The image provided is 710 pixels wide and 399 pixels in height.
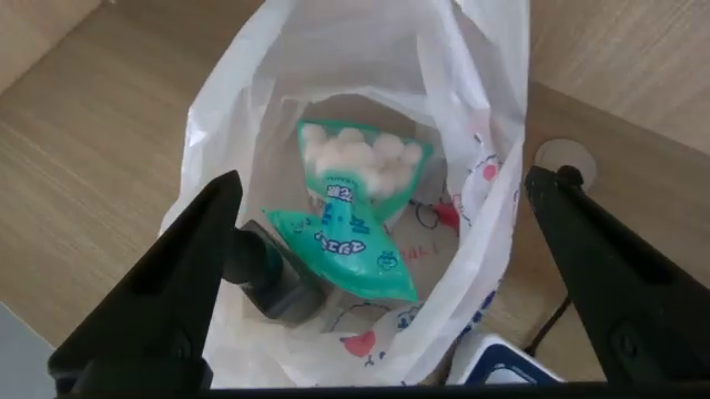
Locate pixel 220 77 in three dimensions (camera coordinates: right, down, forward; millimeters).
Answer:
(-82, -76, 222)

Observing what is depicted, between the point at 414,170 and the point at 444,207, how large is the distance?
45 millimetres

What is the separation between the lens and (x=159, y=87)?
42.0 cm

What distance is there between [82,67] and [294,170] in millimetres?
312

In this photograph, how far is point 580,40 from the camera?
31.4 cm

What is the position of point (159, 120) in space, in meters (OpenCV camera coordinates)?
(-0.218, -0.089, 0.404)

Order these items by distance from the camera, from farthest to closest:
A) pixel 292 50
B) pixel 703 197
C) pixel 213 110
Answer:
1. pixel 703 197
2. pixel 292 50
3. pixel 213 110

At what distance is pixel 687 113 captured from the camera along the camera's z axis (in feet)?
1.050

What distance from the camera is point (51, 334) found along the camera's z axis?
0.325m

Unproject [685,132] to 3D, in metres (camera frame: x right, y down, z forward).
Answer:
(0.313, -0.063, 0.337)

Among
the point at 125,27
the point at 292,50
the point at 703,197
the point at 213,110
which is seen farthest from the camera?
the point at 125,27

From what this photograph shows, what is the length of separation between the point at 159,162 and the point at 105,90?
12.8cm

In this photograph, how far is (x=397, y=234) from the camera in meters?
0.341

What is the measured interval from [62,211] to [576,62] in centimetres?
52.7

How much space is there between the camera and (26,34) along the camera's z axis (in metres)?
0.410

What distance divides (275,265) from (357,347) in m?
0.088

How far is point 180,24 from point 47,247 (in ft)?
0.983

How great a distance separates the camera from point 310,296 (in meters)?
0.269

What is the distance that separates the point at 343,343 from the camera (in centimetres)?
27.3

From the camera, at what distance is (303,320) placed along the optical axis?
0.954 feet

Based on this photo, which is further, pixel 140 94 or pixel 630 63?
pixel 140 94

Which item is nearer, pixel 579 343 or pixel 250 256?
pixel 250 256
